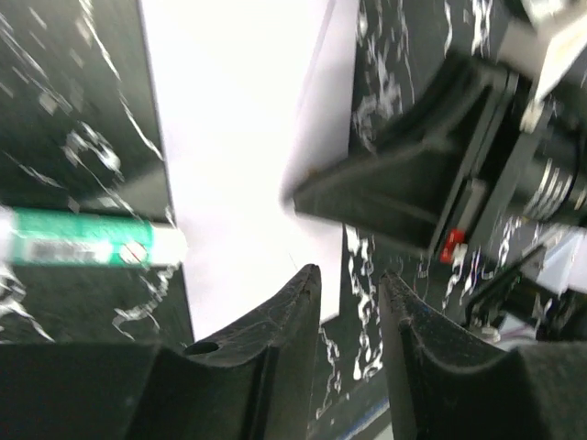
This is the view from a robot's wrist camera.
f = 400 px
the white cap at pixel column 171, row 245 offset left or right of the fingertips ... 8.2 cm to the left
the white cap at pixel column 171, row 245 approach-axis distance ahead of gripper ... 2.7 cm
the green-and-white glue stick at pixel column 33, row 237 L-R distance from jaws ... 11.4 cm to the left
